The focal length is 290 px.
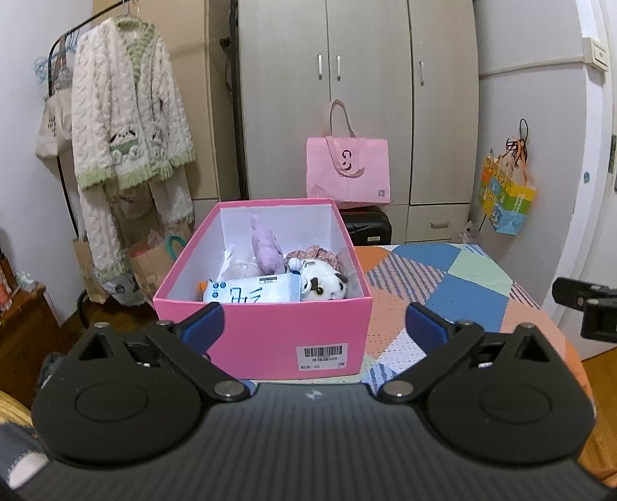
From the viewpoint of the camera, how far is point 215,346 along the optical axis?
0.849 ft

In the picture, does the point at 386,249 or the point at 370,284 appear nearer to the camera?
the point at 370,284

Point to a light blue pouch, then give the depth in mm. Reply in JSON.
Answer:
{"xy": [251, 291], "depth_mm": 341}

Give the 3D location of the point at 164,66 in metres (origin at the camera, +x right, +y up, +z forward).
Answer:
(-0.594, 0.689, 0.896)

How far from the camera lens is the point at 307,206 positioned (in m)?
0.499

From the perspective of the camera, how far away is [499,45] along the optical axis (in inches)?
32.22

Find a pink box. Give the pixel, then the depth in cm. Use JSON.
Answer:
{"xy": [266, 332], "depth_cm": 25.1}

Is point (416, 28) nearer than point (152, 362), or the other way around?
point (152, 362)

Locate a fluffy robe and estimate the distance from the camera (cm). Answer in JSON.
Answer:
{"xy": [123, 127], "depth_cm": 75.9}

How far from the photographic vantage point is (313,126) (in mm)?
1088

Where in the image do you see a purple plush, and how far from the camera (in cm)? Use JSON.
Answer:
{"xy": [266, 247], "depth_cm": 38.8}

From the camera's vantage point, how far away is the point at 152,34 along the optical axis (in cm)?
78.8

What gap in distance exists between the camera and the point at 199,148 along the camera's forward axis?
47.25 inches

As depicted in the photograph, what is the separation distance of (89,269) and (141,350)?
4.702 feet

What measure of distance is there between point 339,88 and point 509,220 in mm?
816

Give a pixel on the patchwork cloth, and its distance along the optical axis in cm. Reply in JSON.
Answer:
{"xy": [443, 285], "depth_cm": 43.7}

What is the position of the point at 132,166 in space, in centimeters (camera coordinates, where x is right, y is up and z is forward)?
(-60.9, 24.2, 82.4)

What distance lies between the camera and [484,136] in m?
1.094

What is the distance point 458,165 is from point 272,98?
0.871 m

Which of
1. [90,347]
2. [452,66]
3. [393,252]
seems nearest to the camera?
[90,347]

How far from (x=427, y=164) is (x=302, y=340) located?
113.5 cm

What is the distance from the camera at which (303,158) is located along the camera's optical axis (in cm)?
114.0
